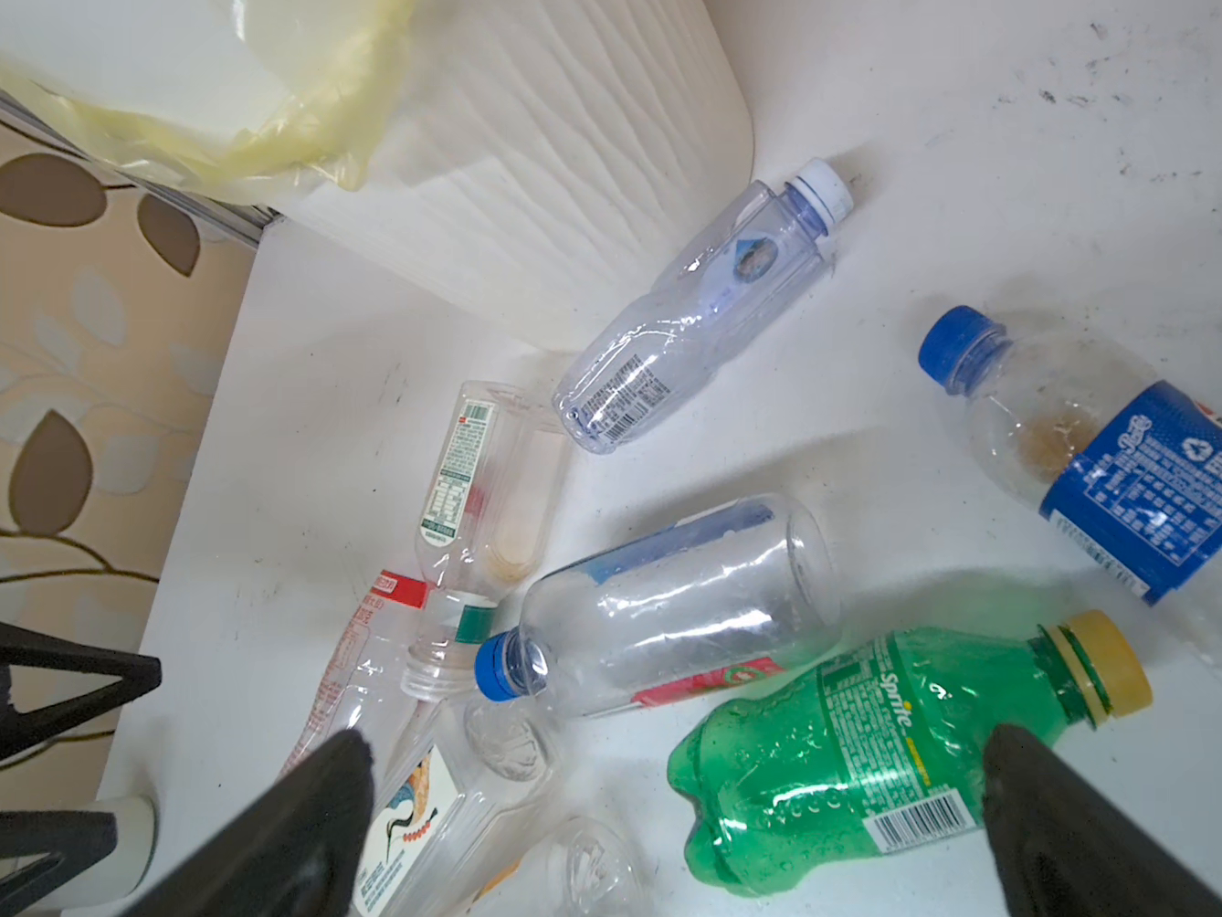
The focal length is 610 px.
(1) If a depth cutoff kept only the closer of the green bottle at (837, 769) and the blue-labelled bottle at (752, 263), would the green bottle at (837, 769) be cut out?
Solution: no
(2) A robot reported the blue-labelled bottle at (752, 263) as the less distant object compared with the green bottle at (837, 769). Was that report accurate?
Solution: no
